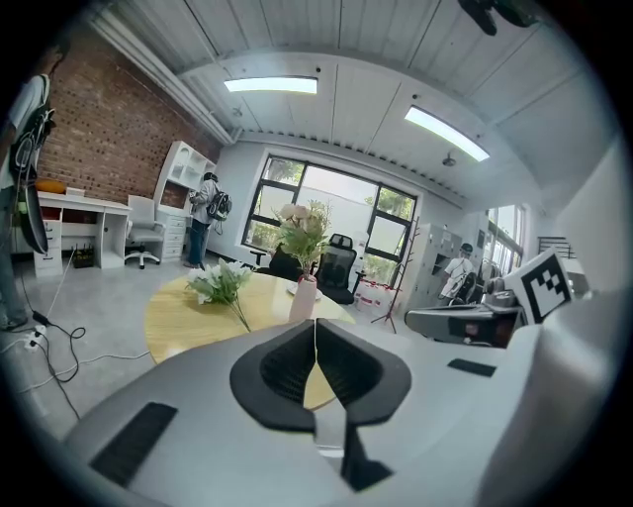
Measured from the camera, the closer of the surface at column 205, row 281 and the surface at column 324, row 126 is the surface at column 205, row 281.
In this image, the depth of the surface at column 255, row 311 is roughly 1.2 feet.
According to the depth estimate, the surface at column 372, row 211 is 10.1 feet from the camera.
